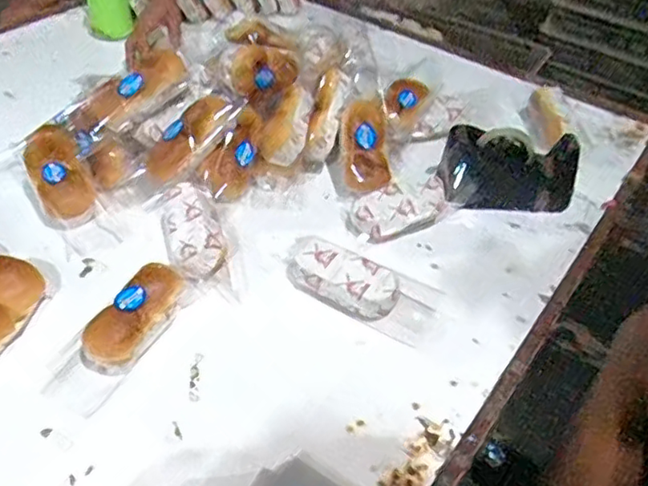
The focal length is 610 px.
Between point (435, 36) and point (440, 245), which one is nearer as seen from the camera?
point (440, 245)

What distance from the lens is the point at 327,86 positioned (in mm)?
924

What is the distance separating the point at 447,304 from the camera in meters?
0.81

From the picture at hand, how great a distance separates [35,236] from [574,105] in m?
0.92

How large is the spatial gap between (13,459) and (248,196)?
45.7cm

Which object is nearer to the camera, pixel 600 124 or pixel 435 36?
pixel 600 124

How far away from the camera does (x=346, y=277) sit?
76.6 centimetres

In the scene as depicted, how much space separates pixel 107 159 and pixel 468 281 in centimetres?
53.6

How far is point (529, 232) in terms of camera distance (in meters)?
0.91

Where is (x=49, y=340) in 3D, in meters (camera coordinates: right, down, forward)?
(-0.325, 0.115, 0.727)

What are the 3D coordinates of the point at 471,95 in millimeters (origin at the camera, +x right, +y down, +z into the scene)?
(280, -280, 1168)

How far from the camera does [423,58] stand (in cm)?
118.8

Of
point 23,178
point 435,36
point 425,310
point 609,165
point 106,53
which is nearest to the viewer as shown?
point 425,310

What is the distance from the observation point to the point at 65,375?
2.297 feet

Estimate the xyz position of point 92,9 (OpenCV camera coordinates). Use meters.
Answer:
(-0.456, -0.461, 1.211)

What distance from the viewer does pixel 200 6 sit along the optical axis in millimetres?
1327

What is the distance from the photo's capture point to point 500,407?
0.70 meters

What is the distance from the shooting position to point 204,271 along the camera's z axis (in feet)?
2.56

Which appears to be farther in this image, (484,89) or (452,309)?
(484,89)

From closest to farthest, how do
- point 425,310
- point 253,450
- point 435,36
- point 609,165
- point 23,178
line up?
point 253,450 → point 425,310 → point 23,178 → point 609,165 → point 435,36

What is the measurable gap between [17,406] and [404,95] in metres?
0.69

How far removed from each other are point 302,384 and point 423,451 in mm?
152

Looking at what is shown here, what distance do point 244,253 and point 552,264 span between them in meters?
0.43
